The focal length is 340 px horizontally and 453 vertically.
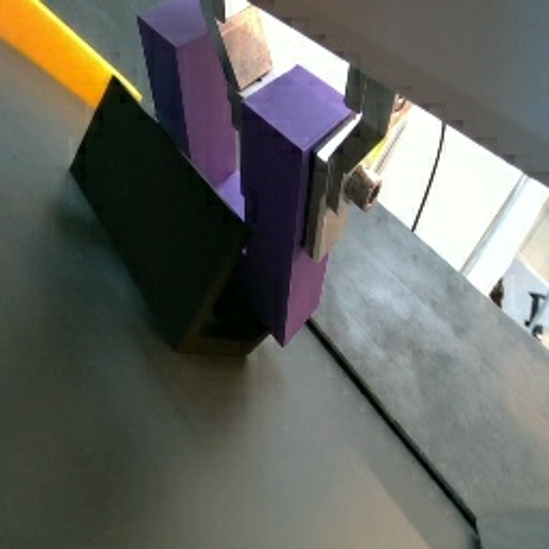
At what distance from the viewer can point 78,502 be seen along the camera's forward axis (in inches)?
2.77

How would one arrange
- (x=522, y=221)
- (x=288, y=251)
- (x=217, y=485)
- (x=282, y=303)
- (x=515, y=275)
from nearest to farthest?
(x=217, y=485)
(x=288, y=251)
(x=282, y=303)
(x=522, y=221)
(x=515, y=275)

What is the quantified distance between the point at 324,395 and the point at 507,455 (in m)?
0.196

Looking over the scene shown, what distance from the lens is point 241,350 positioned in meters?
0.181

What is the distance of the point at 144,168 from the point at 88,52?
250mm

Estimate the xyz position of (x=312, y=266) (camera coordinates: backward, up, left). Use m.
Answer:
(-0.156, 0.003, -0.020)

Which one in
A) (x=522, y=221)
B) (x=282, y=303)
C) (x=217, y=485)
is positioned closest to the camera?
(x=217, y=485)

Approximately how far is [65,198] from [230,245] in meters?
0.094

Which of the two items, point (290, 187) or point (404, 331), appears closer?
point (290, 187)

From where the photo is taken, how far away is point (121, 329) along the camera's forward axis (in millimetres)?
124

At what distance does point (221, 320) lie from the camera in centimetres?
17.9

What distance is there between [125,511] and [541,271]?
3058 millimetres

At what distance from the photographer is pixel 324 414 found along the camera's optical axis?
0.214 m

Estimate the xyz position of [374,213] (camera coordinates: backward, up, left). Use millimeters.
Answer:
(-463, 66, -146)

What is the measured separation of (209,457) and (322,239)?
70mm

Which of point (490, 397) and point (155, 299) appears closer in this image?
point (155, 299)

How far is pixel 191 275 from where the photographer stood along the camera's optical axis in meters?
0.141

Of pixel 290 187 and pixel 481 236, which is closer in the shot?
pixel 290 187

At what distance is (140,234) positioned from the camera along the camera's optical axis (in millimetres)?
159

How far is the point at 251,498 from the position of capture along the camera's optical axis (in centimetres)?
11.0

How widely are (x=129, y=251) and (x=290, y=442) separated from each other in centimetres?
10.2

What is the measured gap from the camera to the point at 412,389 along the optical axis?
0.328 meters

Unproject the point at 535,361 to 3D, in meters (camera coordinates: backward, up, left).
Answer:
(-0.360, -0.069, -0.289)
